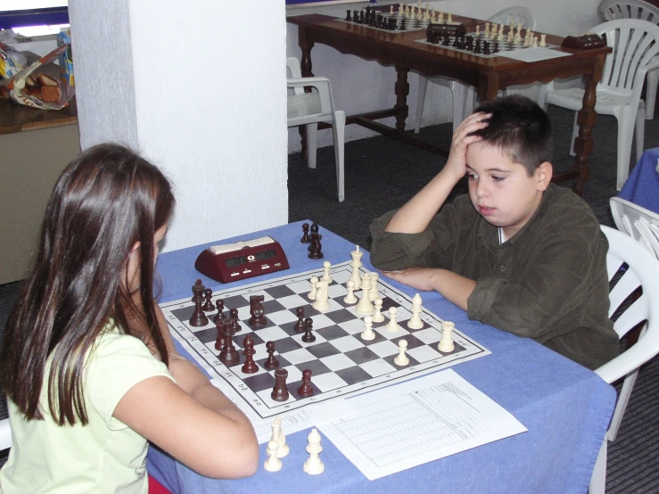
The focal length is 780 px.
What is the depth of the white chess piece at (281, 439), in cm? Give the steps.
Opposite edges: (273, 420), (283, 457)
Real span ~ 5.6 cm
Apparent span = sqrt((283 - 273)**2 + (457 - 420)**2) = 38 px
Depth = focal length * real span / apparent span = 780 * 5.6 / 38 = 114.9 cm
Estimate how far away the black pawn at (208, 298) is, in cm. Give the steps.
Opposite edges: (208, 288), (208, 311)
Real span ~ 5.0 cm
Apparent span = 311 - 288 = 23 px
Depth = focal length * real span / apparent span = 780 * 5.0 / 23 = 169.6 cm
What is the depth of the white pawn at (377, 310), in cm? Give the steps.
Opposite edges: (376, 298), (379, 323)
Real span ~ 5.0 cm
Apparent span = sqrt((379 - 376)**2 + (323 - 298)**2) = 25 px
Depth = focal length * real span / apparent span = 780 * 5.0 / 25 = 156.0 cm
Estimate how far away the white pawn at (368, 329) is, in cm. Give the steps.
Opposite edges: (368, 315), (368, 340)
Real span ~ 4.9 cm
Apparent span = 340 - 315 = 25 px
Depth = focal length * real span / apparent span = 780 * 4.9 / 25 = 152.9 cm
